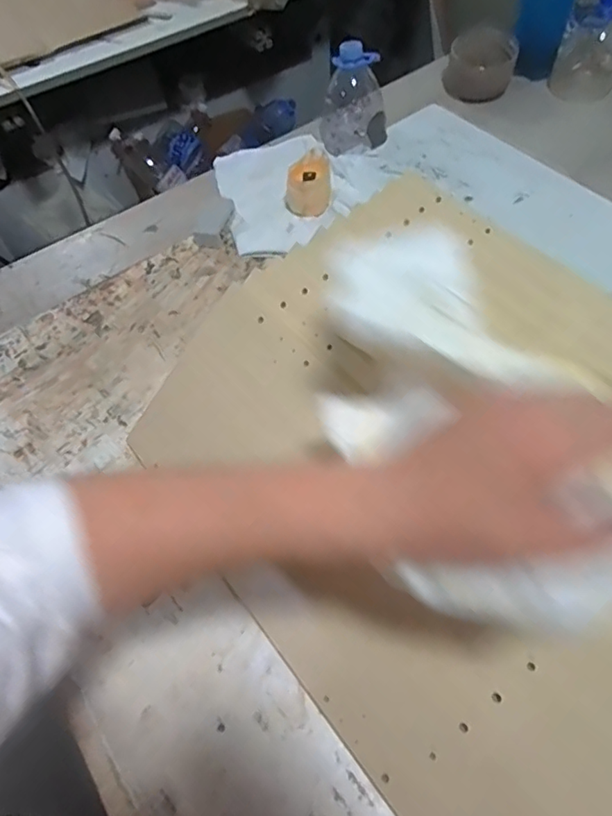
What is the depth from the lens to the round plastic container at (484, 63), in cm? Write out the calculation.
Opposite edges: (480, 24), (480, 102)
Physical size parallel to the image plane ≈ 12.6 cm
Size in pixels = 102 - 24 = 78 px
Focal length ≈ 530 px
Depth = focal length * physical size / size in pixels = 530 * 12.6 / 78 = 85.6 cm
